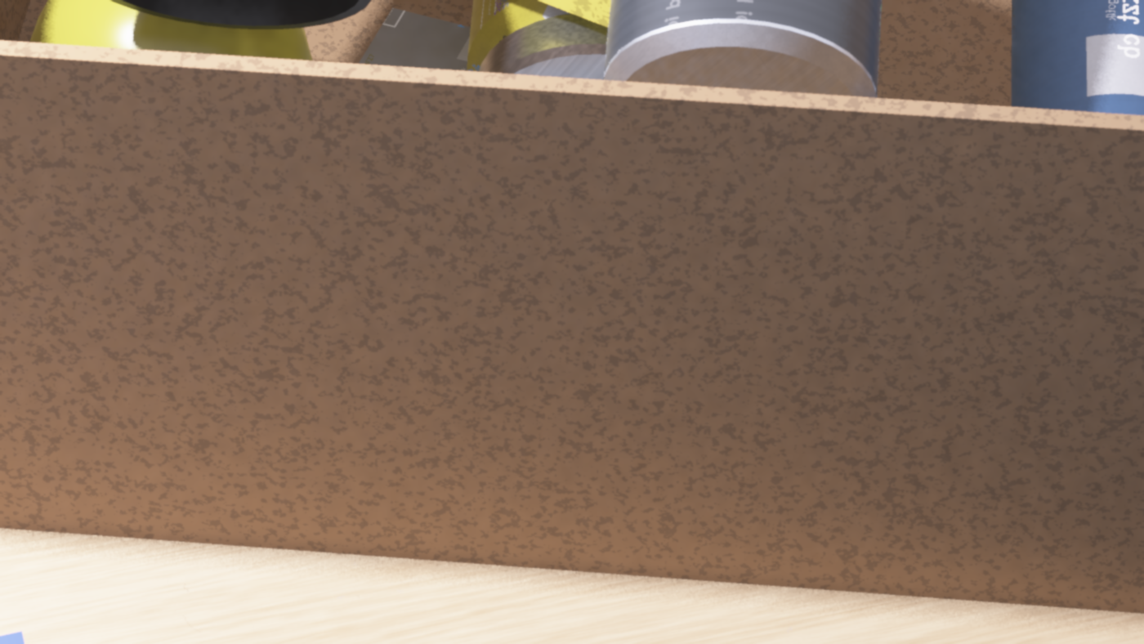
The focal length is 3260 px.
[INFO] the surface at (762, 578) depth (from camera) (centimeters): 85.0
[INFO] the surface at (1141, 489) depth (from camera) (centimeters): 81.1
[INFO] the surface at (730, 537) depth (from camera) (centimeters): 84.0
[INFO] the surface at (638, 208) depth (from camera) (centimeters): 75.7
[INFO] the surface at (950, 619) depth (from camera) (centimeters): 84.5
[INFO] the surface at (333, 453) depth (from camera) (centimeters): 83.0
